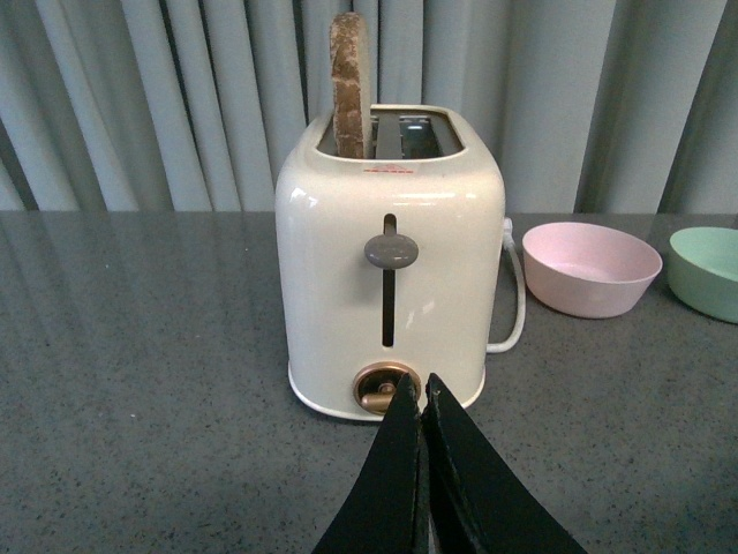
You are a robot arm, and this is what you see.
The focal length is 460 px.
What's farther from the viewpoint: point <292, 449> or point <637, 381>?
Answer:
point <637, 381>
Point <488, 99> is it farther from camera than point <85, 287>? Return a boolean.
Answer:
true
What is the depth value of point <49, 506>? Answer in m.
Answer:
0.248 m
